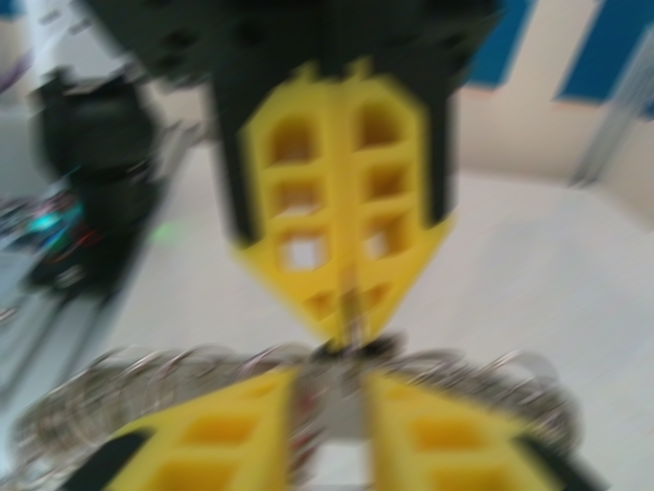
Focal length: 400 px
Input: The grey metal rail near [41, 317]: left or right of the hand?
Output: Left
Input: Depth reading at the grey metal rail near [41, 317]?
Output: ~30.7 centimeters
